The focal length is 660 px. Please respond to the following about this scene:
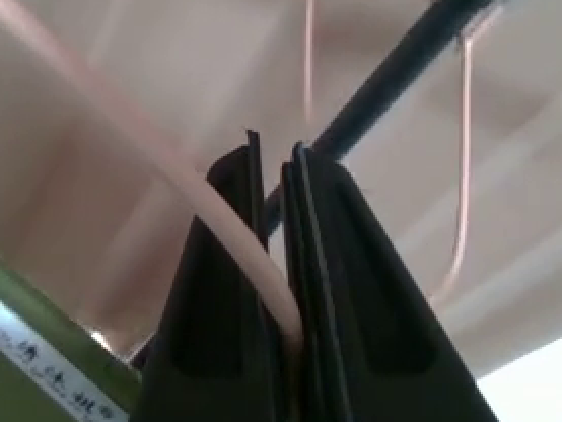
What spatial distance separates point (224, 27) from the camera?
0.636 m

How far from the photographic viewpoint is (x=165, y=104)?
0.725 meters

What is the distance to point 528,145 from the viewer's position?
2.863 feet

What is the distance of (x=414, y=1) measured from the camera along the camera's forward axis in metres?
0.639

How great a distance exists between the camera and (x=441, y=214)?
941 millimetres

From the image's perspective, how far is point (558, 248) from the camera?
3.345 ft

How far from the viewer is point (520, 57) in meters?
0.732

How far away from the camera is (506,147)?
34.31 inches

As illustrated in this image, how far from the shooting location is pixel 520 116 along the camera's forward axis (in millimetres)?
823

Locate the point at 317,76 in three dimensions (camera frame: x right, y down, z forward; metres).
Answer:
(0.038, -0.144, 0.706)
